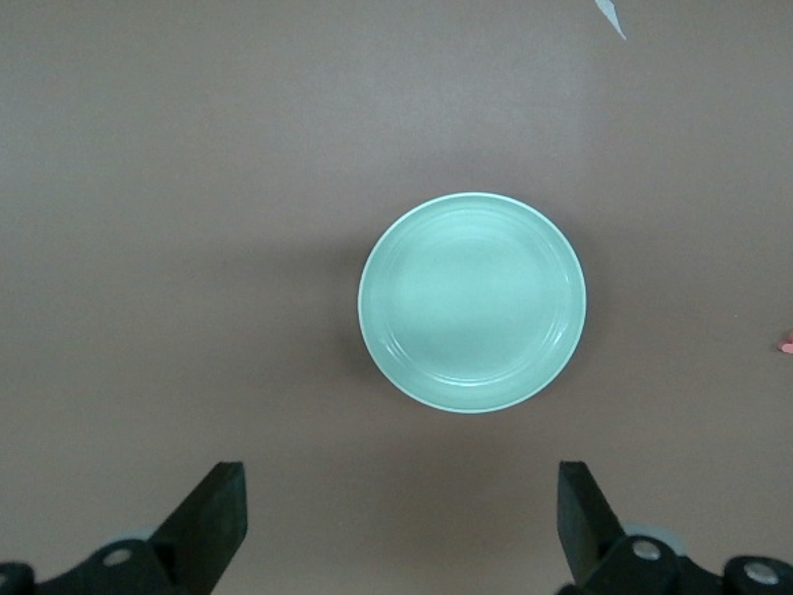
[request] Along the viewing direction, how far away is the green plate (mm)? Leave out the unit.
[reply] 478
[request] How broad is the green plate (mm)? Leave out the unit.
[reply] 197
